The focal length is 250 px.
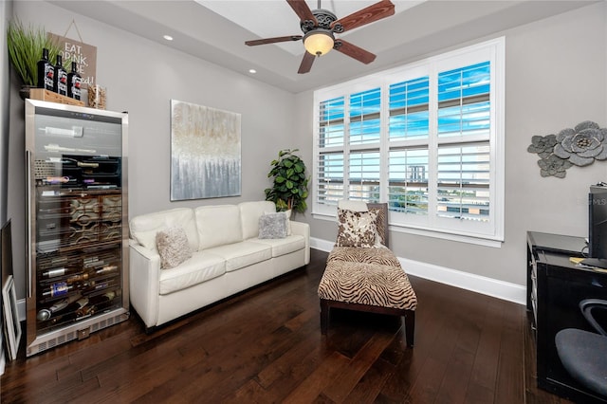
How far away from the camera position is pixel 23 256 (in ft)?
8.03

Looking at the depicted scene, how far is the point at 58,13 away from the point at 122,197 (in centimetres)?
193

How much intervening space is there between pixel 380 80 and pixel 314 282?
312cm

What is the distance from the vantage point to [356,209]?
3.79 m

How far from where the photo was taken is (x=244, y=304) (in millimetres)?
2818

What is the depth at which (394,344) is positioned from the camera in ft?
6.99

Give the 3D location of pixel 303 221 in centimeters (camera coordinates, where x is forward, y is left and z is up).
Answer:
(504, -1, -39)

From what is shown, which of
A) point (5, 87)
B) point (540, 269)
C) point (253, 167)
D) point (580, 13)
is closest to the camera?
point (540, 269)

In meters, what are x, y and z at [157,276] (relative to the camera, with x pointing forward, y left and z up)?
(2.27, 1.30, -0.67)

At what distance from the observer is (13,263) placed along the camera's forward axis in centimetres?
239

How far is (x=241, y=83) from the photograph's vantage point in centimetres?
412

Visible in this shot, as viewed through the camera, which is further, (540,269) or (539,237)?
(539,237)

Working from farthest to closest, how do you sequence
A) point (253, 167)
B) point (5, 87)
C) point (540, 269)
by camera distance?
1. point (253, 167)
2. point (5, 87)
3. point (540, 269)

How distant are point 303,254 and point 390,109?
2514 mm

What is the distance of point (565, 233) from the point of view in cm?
261

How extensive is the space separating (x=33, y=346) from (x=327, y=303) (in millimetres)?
2338

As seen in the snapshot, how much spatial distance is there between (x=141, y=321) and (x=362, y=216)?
2.71 m

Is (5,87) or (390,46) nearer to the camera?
(5,87)

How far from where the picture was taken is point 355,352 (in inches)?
80.3

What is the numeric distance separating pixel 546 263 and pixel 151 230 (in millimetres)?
3437

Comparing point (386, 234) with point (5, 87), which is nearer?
point (5, 87)

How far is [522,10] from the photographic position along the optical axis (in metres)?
2.52

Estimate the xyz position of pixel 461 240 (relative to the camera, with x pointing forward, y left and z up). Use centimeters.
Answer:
(322, -200, -49)
